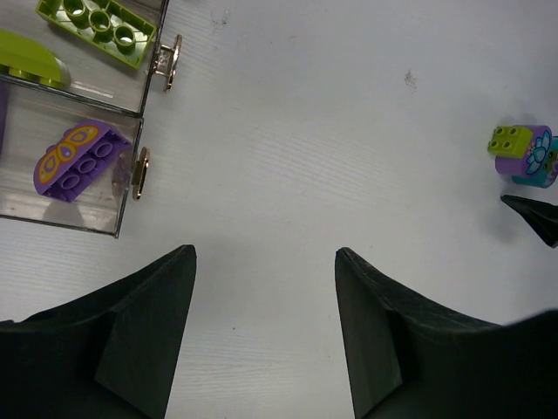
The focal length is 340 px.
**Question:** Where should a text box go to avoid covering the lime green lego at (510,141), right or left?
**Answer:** left

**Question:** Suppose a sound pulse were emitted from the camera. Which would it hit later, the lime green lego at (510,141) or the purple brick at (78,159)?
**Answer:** the lime green lego

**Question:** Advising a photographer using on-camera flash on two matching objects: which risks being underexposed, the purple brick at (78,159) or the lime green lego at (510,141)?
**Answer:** the lime green lego

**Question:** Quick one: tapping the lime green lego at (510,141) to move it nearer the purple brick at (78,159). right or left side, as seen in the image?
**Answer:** right

